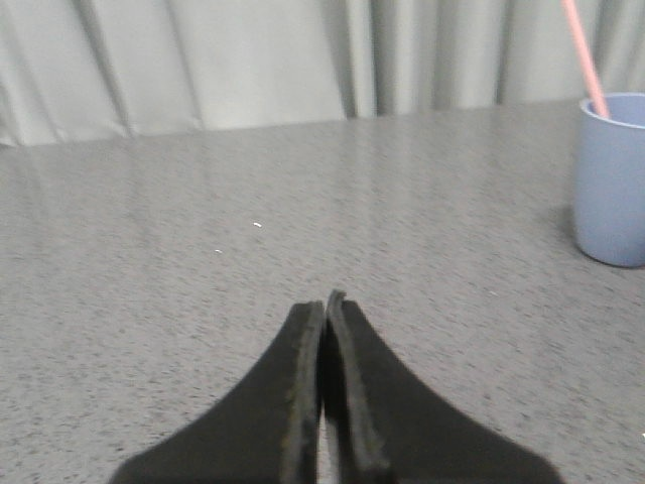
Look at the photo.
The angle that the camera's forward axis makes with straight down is 59 deg.
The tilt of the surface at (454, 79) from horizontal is 88 deg.
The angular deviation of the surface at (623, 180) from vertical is 7 deg.
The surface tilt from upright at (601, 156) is 7 deg.
